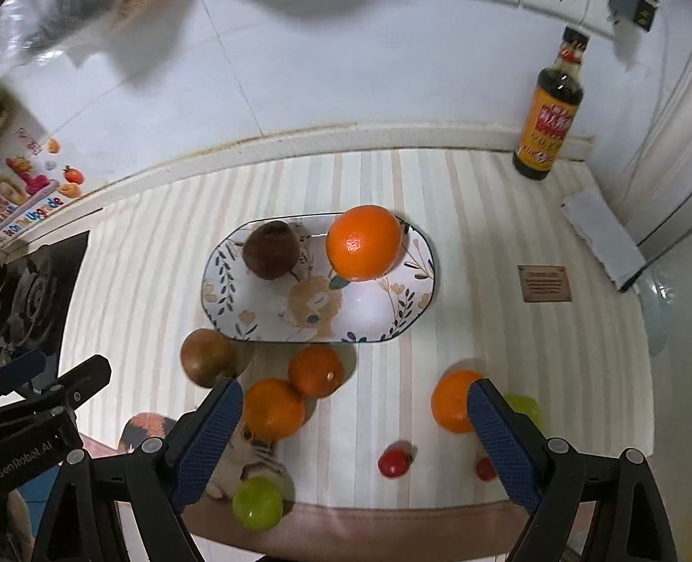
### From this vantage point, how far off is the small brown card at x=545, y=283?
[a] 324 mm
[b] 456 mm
a

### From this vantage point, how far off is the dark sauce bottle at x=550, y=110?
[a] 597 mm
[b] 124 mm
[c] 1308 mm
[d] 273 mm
d

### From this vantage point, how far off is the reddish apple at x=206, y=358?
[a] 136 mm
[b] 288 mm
b

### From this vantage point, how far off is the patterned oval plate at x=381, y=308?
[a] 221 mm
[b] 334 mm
b

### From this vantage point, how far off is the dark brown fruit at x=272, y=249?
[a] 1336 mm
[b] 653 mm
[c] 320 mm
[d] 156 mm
c

